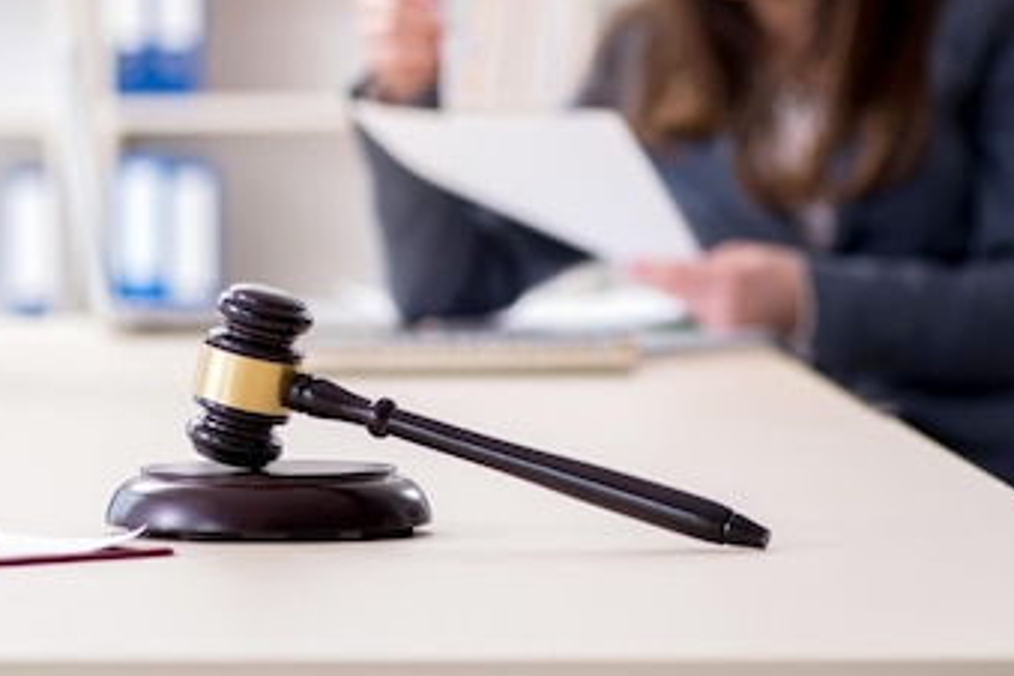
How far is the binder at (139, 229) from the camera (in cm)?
605.2
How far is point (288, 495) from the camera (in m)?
1.829
